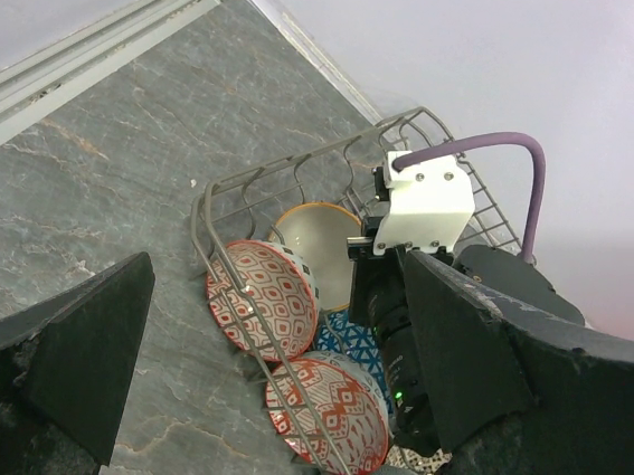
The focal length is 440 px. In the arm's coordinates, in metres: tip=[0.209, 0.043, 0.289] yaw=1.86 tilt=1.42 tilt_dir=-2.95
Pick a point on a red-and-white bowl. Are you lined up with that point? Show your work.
Red-and-white bowl: pixel (280, 282)
Going straight down, the gripper lands at: (91, 371)
Error right in the picture ≈ 0.124 m
Error up in the picture ≈ 0.072 m
Picture right, in the arm's axes = (cos(yaw), sin(yaw)) = (cos(1.86), sin(1.86)) = (-0.285, 0.958)
Picture up, in the arm's axes = (-sin(yaw), cos(yaw)) = (-0.958, -0.285)
Move = error right × picture right + error up × picture up = 0.124 × (-0.285, 0.958) + 0.072 × (-0.958, -0.285) = (-0.104, 0.098) m
Target = tip + move = (0.209, 0.043) + (-0.104, 0.098) = (0.105, 0.141) m
Length of the move = √((-0.104)² + 0.098²) = 0.143 m
Lined up (within 0.02 m)? 0.143 ≥ 0.02, so no
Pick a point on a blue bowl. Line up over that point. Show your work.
Blue bowl: pixel (339, 335)
Going straight down, the gripper lands at: (91, 371)
Error right in the picture ≈ 0.215 m
Error up in the picture ≈ 0.042 m
Picture right, in the arm's axes = (cos(yaw), sin(yaw)) = (cos(1.86), sin(1.86)) = (-0.285, 0.958)
Picture up, in the arm's axes = (-sin(yaw), cos(yaw)) = (-0.958, -0.285)
Move = error right × picture right + error up × picture up = 0.215 × (-0.285, 0.958) + 0.042 × (-0.958, -0.285) = (-0.102, 0.194) m
Target = tip + move = (0.209, 0.043) + (-0.102, 0.194) = (0.107, 0.237) m
Length of the move = √((-0.102)² + 0.194²) = 0.219 m
Lined up to begin with (within 0.02 m)? 0.219 ≥ 0.02, so no
